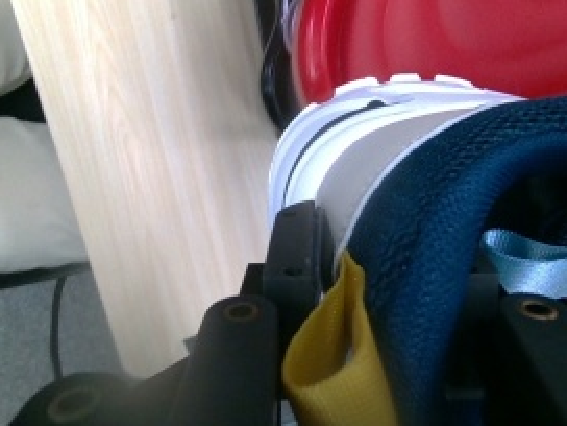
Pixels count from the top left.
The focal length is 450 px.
[request] distance from camera to the point at (146, 57)?
[reply] 48.9 centimetres
[request] I want to know how far the point at (311, 59) is from the point at (146, 57).
[reply] 34.2 centimetres
[request] From this vantage point, how far off is the point at (96, 209)?
[reply] 51.8 centimetres
[request] State how much farther from the camera the point at (149, 253) is than the point at (307, 57).
[reply] 33.3 centimetres
[request] How far off is the point at (307, 57) from the point at (28, 301)?
[reply] 124.3 centimetres
